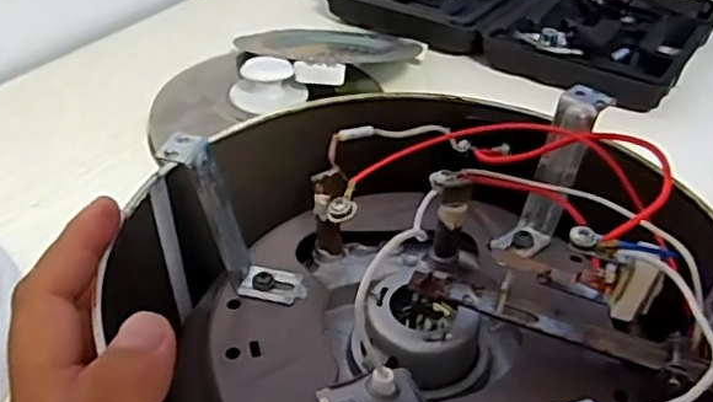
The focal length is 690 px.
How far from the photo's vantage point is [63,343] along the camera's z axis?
19.3 centimetres

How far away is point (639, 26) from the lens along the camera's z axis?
694 millimetres

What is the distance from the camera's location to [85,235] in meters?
0.214

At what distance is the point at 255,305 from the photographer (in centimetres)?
24.5

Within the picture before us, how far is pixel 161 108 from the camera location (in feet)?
1.718

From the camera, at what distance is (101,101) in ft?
1.943

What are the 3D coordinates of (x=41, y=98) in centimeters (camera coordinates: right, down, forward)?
(-26.2, -8.3, 58.2)

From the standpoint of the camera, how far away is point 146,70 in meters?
0.634

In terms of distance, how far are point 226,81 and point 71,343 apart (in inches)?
15.18

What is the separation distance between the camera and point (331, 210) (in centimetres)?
24.9

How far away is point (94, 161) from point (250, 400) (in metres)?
0.360

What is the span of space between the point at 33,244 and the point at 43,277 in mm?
268

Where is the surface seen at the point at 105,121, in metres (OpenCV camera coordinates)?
(-0.205, -0.063, 0.568)

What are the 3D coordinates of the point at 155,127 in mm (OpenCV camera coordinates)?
(-146, -52, 508)

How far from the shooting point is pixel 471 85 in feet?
2.119

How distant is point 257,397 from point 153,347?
55mm
